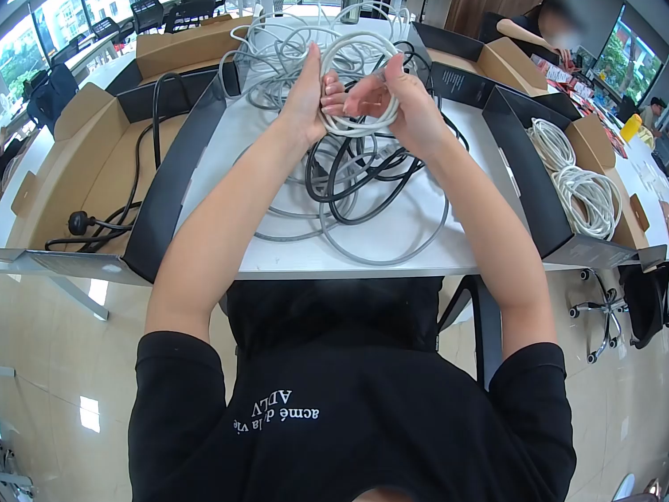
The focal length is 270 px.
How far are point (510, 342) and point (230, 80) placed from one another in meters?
0.58

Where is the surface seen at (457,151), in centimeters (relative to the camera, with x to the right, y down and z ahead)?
(12.5, -10.3, 24.4)

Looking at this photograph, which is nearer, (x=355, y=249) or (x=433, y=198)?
(x=355, y=249)

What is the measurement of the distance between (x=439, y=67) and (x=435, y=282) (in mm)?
432

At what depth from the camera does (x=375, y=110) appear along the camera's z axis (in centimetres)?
28.2

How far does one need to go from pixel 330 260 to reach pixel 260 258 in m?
0.07

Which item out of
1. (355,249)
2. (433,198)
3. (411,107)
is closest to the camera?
(411,107)

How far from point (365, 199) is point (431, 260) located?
106 millimetres

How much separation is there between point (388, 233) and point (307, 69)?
8.17 inches

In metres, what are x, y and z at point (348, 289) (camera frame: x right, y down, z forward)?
(0.019, 0.053, 0.379)

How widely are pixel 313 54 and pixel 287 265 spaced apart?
23.9 cm

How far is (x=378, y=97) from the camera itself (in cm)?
26.2

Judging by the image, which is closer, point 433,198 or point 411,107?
point 411,107

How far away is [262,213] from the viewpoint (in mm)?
272

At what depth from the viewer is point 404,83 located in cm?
20.6

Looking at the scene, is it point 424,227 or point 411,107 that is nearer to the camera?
point 411,107

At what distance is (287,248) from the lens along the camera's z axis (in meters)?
0.29

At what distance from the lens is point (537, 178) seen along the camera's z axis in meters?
0.36

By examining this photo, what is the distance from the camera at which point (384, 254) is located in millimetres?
294

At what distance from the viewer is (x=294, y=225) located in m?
0.30

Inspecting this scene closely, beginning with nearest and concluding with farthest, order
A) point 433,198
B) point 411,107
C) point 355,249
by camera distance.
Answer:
point 411,107 → point 355,249 → point 433,198

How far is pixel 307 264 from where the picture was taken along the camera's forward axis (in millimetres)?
285

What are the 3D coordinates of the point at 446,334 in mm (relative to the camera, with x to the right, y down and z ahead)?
(466, 345, 1028)
